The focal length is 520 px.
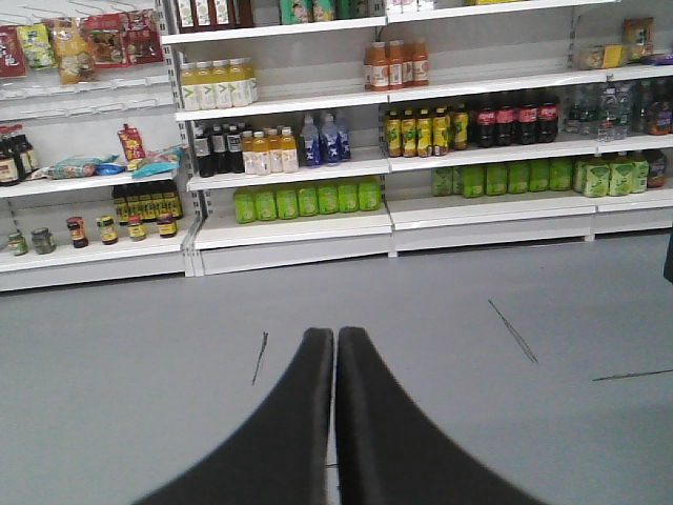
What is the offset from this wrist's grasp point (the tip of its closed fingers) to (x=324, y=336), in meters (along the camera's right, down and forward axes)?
(-0.002, -0.008, -0.006)

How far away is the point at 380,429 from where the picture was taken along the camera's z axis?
0.08 meters

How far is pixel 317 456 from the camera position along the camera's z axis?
0.07 metres

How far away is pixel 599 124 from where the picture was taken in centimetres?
239.2

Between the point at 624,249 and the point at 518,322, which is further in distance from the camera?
the point at 624,249

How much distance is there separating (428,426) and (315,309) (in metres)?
1.96

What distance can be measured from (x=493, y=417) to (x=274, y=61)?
5.865 feet

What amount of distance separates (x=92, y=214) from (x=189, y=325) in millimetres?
1050

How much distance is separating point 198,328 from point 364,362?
6.445 ft

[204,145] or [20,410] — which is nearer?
[20,410]

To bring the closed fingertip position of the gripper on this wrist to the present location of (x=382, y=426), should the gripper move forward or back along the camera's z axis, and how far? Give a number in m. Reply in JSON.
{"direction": "back", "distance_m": 0.044}

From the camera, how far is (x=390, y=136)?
7.796ft

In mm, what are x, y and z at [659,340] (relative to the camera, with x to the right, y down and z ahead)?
(1035, 330, 1664)

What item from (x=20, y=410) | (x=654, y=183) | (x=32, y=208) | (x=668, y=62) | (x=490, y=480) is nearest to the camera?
(x=490, y=480)

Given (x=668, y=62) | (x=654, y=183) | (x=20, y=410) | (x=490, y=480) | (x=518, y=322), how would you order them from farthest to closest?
(x=654, y=183) > (x=668, y=62) > (x=518, y=322) > (x=20, y=410) > (x=490, y=480)

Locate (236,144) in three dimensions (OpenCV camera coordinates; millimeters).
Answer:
(-438, -413, 2340)

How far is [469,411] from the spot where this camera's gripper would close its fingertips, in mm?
1438

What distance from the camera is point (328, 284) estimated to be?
86.82 inches

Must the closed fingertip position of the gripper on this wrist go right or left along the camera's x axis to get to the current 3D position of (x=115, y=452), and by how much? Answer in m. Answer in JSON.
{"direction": "left", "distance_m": 0.585}

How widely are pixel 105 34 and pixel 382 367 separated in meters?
2.61

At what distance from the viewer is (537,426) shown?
4.474 ft

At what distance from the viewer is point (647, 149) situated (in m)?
2.43

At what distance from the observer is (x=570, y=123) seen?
8.219ft

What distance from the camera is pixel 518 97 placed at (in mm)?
2420

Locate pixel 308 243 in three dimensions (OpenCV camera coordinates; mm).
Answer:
(-114, 32, 2357)

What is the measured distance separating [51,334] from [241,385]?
89.9 centimetres

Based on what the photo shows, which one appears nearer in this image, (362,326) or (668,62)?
(362,326)
